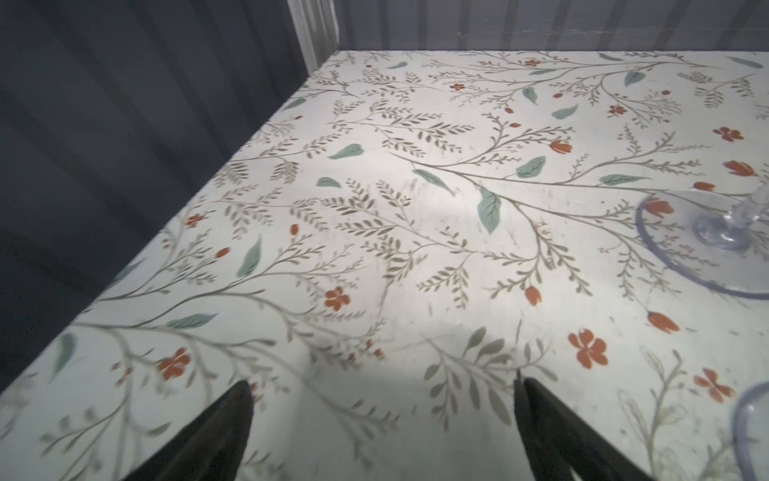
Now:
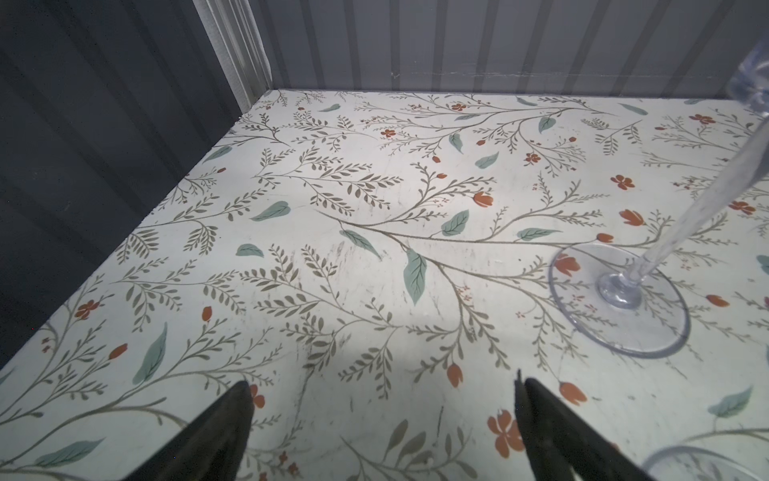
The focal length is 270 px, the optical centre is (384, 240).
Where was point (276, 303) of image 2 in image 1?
[355, 225]
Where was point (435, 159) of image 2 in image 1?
[508, 110]
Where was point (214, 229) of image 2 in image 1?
[295, 164]
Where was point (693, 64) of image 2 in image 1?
out of view
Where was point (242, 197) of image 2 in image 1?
[319, 140]
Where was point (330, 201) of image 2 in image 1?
[402, 144]
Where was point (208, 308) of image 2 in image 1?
[295, 225]
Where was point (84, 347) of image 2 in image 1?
[195, 247]
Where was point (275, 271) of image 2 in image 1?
[353, 199]
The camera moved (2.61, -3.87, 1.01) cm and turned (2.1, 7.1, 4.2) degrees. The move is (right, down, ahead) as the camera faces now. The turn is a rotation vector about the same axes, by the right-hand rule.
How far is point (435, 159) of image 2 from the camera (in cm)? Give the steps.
In image 1: (508, 110)
Lens distortion: small, but non-square pixels can throw off triangulation
Depth by eye: about 25.6 cm
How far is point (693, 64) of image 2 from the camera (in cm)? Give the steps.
In image 1: out of view, so can't triangulate
Depth by eye: about 30.8 cm
